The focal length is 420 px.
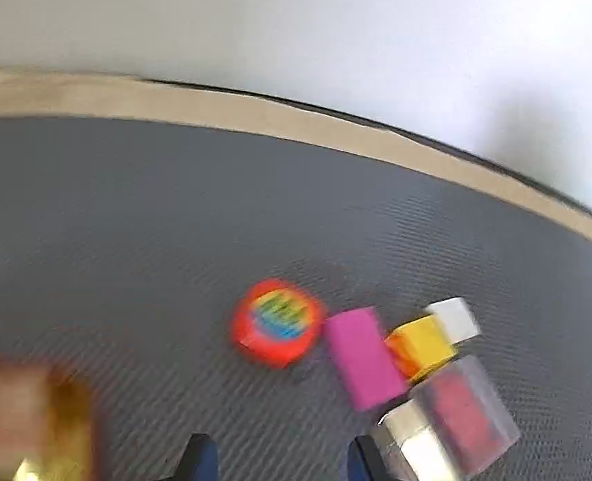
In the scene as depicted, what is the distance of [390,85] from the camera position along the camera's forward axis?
424 millimetres

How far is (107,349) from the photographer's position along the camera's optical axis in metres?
0.222

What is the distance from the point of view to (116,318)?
235mm

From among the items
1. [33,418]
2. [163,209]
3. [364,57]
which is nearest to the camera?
[33,418]

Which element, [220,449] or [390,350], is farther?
[390,350]

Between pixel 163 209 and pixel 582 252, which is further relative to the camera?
pixel 582 252

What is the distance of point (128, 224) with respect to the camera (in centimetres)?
28.0

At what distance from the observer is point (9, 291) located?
22.5cm

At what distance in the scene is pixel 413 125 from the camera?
461 millimetres

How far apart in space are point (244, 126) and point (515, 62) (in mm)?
296

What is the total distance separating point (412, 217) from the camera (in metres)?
0.361

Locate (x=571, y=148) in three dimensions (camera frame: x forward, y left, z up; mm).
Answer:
(466, -362, 141)

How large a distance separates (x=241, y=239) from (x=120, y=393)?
5.31 inches

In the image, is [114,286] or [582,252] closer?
[114,286]

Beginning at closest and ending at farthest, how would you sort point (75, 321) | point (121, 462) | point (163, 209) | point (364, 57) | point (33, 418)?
point (33, 418) < point (121, 462) < point (75, 321) < point (163, 209) < point (364, 57)

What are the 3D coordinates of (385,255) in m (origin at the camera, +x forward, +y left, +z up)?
(0.323, -0.069, -0.011)

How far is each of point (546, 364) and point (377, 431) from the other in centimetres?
18.8

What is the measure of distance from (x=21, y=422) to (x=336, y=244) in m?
0.241

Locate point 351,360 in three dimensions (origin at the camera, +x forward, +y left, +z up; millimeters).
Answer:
(245, -34, -72)

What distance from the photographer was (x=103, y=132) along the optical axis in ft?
1.086

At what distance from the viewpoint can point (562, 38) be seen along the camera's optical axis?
350mm

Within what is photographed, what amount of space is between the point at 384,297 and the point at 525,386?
14.0cm

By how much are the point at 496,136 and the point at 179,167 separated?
0.368 meters
